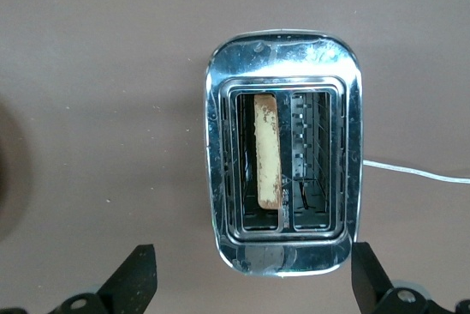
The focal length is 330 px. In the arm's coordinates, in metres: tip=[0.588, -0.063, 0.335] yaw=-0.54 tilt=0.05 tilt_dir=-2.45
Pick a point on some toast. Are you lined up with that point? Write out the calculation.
Toast: at (267, 151)
Spot straight below the gripper: (265, 167)
Gap right in the image ≈ 0.002 m
Gap up in the image ≈ 0.015 m
Image right, in the arm's axes = (cos(yaw), sin(yaw)) = (cos(-0.54), sin(-0.54)) = (0.858, -0.514)
Image up, in the arm's axes = (-sin(yaw), cos(yaw)) = (0.514, 0.858)
Move = gap right × image right + gap up × image up = 0.002 × (0.858, -0.514) + 0.015 × (0.514, 0.858) = (0.009, 0.012) m
Goal = tip + move = (0.588, -0.063) + (0.009, 0.012) = (0.597, -0.051) m
Length of the move = √(0.009² + 0.012²) = 0.015 m
Lined up (within 0.02 m)? 0.015 < 0.02, so yes
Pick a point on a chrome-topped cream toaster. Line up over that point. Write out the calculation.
Chrome-topped cream toaster: at (283, 251)
Spot straight below the gripper: (265, 167)
Gap right in the image ≈ 0.017 m
Gap up in the image ≈ -0.094 m
Image right, in the arm's axes = (cos(yaw), sin(yaw)) = (cos(-0.54), sin(-0.54)) = (0.858, -0.514)
Image up, in the arm's axes = (-sin(yaw), cos(yaw)) = (0.514, 0.858)
Move = gap right × image right + gap up × image up = 0.017 × (0.858, -0.514) + (-0.094) × (0.514, 0.858) = (-0.034, -0.089) m
Goal = tip + move = (0.588, -0.063) + (-0.034, -0.089) = (0.554, -0.152) m
Length of the move = √((-0.034)² + (-0.089)²) = 0.095 m
Lined up before moving (within 0.02 m)? 0.095 ≥ 0.02, so no
